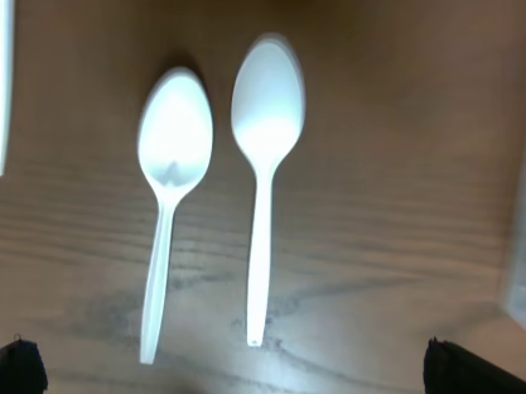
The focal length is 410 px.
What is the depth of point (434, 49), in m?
0.209
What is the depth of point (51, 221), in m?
0.230
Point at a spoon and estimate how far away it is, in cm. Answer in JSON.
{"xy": [269, 86], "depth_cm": 21.0}
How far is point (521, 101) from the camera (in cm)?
21.5
